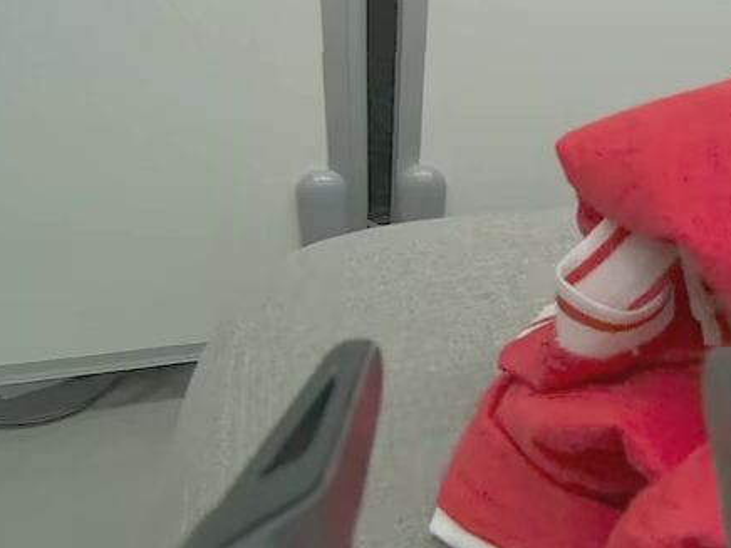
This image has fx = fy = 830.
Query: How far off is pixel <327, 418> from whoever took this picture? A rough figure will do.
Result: ~0.09 m
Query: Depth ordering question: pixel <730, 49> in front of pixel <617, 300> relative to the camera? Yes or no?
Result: no
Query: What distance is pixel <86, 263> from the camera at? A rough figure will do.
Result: ~0.69 m
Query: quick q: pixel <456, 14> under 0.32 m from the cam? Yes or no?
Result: no
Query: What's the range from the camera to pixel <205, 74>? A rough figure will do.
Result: ~0.61 m
